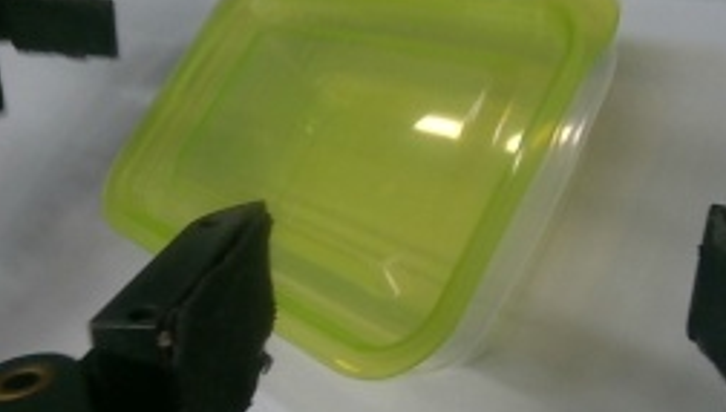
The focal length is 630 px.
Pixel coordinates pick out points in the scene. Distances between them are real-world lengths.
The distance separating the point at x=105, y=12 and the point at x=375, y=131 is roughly 0.114 m.
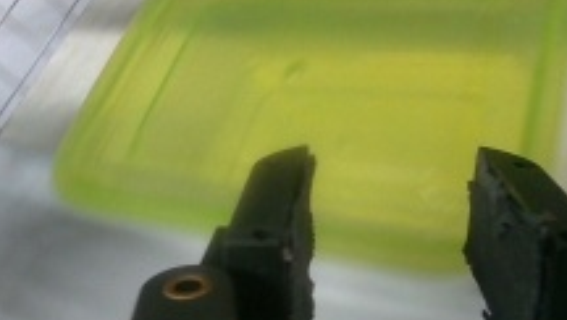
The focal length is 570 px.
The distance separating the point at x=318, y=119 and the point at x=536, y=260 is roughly 0.149 m.
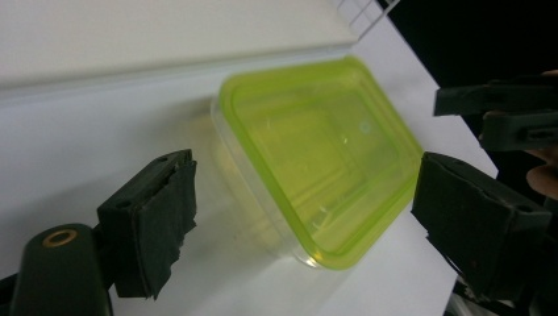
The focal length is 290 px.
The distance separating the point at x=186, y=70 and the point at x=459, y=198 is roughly 0.173 m.
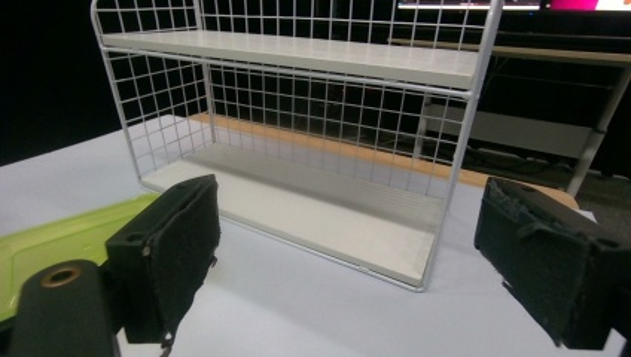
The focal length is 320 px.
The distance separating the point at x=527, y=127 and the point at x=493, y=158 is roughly 0.402 m.
